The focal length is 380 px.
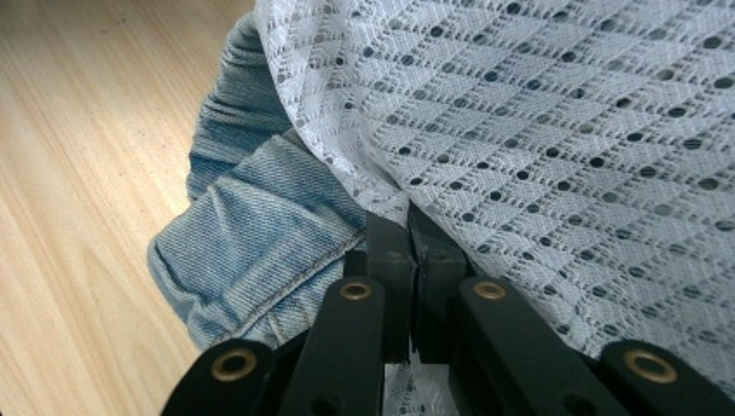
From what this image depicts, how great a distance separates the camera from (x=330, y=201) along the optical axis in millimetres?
123

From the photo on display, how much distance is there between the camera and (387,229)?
0.301 ft

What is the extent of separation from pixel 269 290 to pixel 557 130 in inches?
3.55

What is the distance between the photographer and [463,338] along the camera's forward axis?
0.071m

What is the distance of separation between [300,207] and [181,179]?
81 millimetres

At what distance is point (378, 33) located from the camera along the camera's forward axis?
0.089 metres

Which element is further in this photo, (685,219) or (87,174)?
(87,174)

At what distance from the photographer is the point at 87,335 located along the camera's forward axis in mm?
163

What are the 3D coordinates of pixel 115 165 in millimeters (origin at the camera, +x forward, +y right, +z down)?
(174, -117, -20)

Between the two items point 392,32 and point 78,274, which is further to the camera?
point 78,274

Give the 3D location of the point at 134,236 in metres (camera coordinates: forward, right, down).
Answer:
(0.168, -0.104, 0.013)

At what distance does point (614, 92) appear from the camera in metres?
0.078

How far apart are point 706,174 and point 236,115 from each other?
0.135 metres

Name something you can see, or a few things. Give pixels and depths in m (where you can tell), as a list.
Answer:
- denim garment [252,234]: 0.121 m
- mesh bag [562,130]

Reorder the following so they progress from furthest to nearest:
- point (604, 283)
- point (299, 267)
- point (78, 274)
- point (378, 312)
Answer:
point (78, 274)
point (299, 267)
point (604, 283)
point (378, 312)

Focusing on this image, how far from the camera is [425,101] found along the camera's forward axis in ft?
0.292

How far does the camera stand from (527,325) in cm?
6.0

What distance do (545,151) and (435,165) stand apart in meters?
0.024
